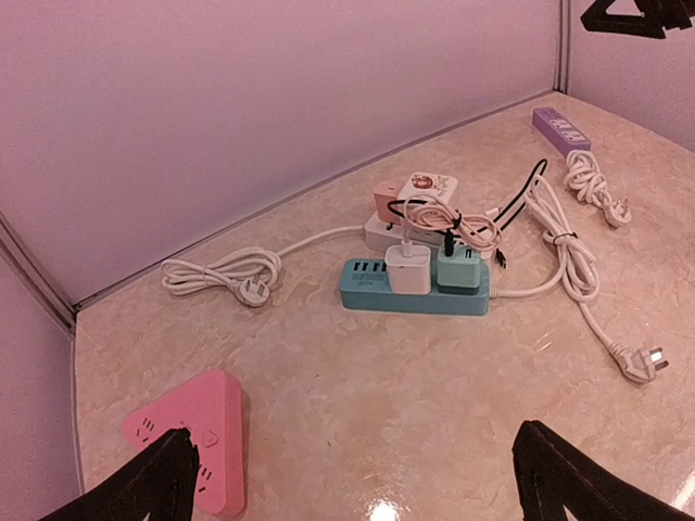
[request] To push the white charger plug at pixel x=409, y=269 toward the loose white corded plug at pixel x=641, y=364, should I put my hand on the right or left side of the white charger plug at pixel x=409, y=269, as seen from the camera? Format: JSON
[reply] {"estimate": "left"}
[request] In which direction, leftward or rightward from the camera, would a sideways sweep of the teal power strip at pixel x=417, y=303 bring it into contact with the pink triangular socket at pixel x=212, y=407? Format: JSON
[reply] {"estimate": "leftward"}
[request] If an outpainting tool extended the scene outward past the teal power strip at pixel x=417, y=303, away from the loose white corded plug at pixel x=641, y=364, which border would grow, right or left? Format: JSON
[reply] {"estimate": "left"}
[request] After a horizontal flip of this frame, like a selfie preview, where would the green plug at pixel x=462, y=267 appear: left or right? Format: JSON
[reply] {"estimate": "left"}
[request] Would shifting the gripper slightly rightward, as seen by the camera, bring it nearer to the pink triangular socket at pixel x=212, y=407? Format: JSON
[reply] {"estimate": "no"}
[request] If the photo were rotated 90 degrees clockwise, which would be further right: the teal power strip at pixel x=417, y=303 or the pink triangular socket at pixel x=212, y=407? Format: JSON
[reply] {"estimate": "the teal power strip"}
